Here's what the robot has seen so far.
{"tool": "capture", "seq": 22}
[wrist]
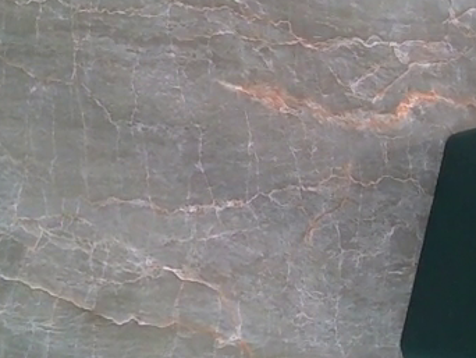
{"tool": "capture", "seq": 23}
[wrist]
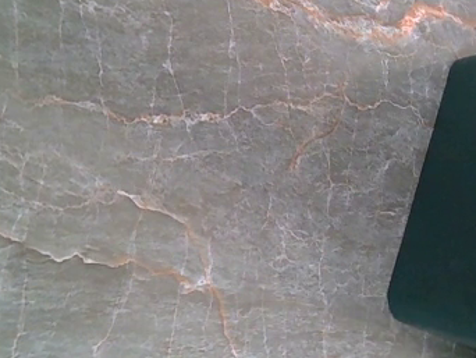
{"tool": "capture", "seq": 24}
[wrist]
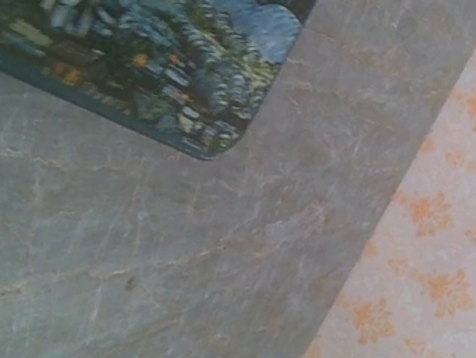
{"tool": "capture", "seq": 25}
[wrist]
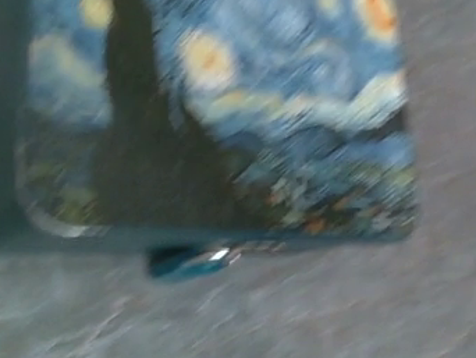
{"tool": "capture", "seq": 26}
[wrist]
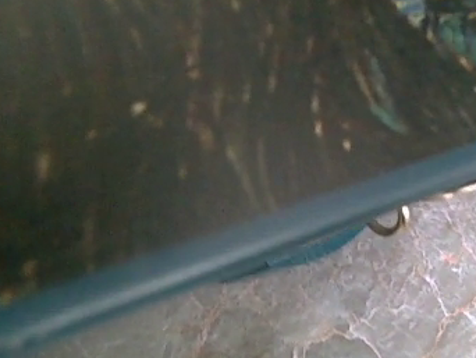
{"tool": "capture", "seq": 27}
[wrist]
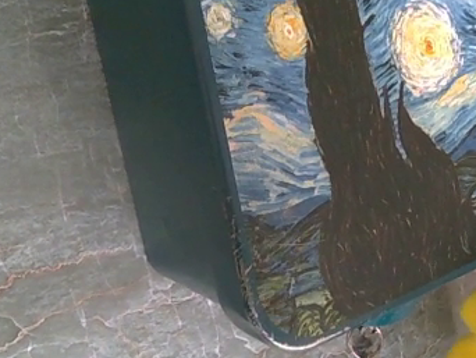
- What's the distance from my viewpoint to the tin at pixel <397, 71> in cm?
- 12.8 cm
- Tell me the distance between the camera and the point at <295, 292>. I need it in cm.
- 11.7 cm
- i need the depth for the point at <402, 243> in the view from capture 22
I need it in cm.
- 25.8 cm
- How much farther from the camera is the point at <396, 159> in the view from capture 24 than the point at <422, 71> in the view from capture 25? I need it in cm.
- 12.8 cm
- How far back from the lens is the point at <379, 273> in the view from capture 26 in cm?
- 13.0 cm
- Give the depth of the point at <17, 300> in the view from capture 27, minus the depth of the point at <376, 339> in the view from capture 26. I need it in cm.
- 3.5 cm
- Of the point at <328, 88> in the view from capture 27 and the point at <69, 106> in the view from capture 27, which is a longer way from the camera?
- the point at <69, 106> in the view from capture 27
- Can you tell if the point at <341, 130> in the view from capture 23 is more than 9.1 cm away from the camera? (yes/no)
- yes
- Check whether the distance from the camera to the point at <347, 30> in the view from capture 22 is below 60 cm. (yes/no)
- yes
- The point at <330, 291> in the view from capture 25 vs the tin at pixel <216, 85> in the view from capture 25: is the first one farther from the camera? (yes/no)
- yes
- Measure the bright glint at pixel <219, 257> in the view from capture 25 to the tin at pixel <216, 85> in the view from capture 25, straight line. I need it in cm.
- 6.9 cm
